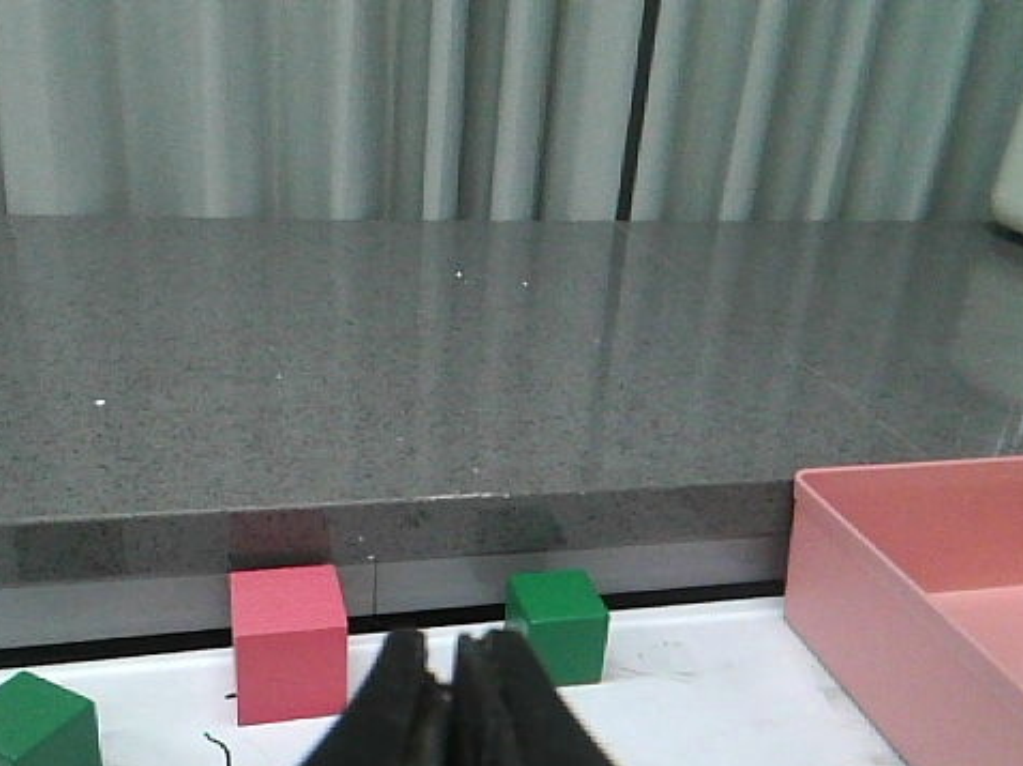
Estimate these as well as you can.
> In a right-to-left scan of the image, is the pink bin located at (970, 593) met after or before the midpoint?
before
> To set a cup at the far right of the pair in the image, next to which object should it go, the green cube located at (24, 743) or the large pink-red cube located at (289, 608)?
the large pink-red cube
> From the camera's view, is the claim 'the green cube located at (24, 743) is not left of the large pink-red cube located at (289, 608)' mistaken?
yes
